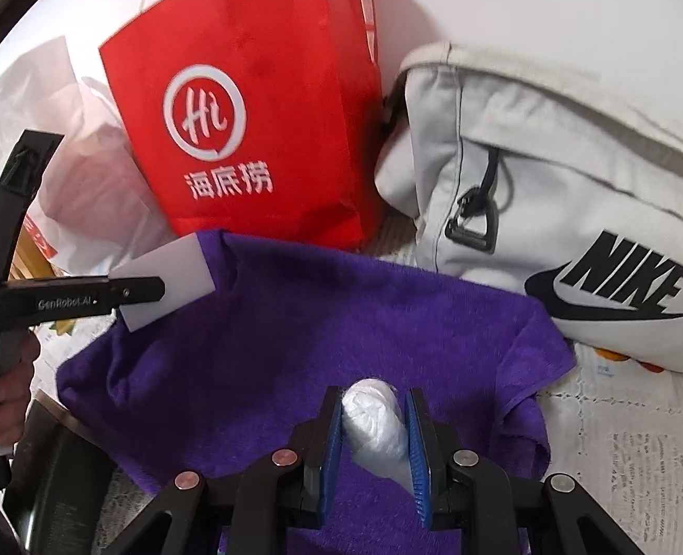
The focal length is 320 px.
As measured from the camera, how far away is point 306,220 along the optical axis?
0.876ft

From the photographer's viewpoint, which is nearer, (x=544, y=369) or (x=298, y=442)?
(x=298, y=442)

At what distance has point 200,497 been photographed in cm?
5.6

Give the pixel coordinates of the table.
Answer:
(655,456)

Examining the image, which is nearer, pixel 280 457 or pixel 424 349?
pixel 280 457

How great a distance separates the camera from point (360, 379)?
202 millimetres

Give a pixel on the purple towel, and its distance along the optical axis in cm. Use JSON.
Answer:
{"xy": [290, 336], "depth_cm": 23.7}

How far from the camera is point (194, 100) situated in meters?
0.210

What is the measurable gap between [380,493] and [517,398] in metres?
0.092

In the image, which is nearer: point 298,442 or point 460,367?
point 298,442

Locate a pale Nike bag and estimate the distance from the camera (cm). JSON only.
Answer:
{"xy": [577, 211], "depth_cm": 14.0}

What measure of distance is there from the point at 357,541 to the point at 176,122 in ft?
1.075

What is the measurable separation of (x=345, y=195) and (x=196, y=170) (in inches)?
5.54

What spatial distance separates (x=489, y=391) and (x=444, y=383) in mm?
30

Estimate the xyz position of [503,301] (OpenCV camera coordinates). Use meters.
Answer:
(0.105, 0.014, 0.191)

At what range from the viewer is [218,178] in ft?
0.854

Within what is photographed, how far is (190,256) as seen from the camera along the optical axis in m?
0.232

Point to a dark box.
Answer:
(56,487)

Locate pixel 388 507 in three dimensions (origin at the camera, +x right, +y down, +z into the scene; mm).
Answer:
(23, 123, 139)

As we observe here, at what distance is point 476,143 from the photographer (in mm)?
167

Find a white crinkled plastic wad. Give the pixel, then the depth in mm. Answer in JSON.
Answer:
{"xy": [374, 424], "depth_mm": 93}

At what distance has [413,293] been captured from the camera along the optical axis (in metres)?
0.224
